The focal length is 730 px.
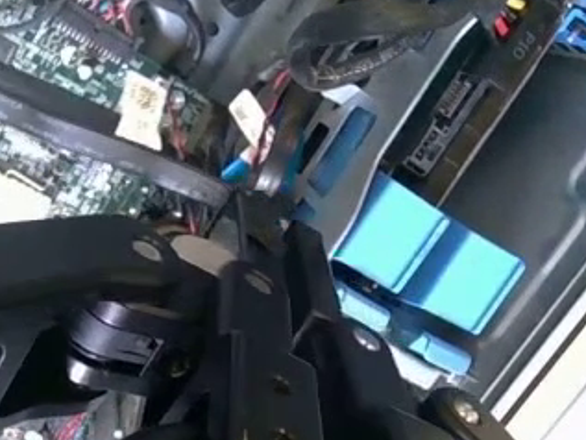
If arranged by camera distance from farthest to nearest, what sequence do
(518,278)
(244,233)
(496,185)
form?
(496,185) > (518,278) > (244,233)

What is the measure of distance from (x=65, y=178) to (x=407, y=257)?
0.547 ft

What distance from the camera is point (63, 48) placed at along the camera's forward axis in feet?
0.964

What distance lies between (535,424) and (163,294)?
0.395 metres

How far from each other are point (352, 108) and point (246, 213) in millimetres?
108

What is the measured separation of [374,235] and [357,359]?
90 mm

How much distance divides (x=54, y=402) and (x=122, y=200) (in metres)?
0.227

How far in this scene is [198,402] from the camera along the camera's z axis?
3.69 inches

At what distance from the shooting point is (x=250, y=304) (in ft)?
0.360

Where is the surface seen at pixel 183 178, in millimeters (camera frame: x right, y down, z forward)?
(-23, -9, 156)

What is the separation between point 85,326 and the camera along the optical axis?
0.329 feet

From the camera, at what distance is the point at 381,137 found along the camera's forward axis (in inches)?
8.33

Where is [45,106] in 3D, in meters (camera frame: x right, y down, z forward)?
(-0.051, -0.023, 0.148)

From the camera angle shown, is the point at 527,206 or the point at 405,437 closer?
the point at 405,437

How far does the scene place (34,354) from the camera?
0.099 metres

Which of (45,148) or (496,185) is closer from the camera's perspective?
(496,185)

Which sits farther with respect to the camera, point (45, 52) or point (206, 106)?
point (206, 106)

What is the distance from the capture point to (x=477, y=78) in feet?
0.649

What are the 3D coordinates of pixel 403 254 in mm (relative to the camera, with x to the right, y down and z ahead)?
(31, 10, 207)

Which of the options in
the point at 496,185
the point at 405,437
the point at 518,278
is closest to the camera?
the point at 405,437

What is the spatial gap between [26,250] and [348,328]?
0.056 metres

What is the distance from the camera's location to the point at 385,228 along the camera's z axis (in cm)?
20.4

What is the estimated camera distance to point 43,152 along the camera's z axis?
30.4 centimetres
